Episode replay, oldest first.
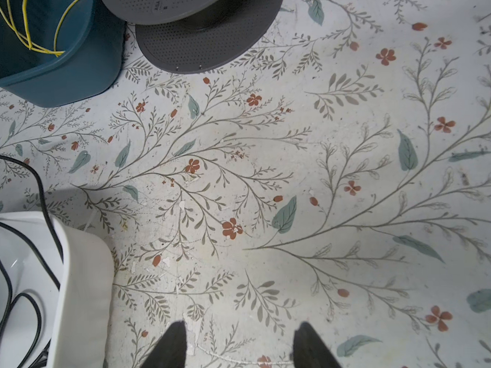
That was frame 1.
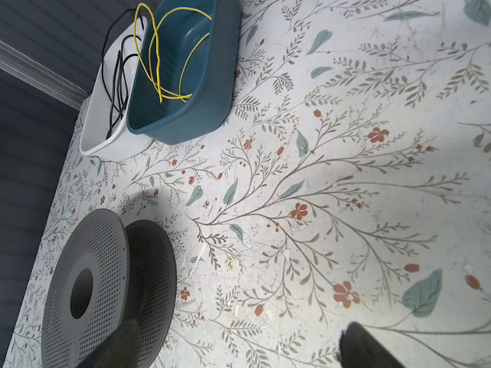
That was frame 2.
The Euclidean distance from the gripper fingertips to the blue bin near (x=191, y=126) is 26.6 cm.
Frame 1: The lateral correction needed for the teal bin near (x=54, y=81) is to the left.
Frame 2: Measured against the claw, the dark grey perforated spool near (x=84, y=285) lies left.
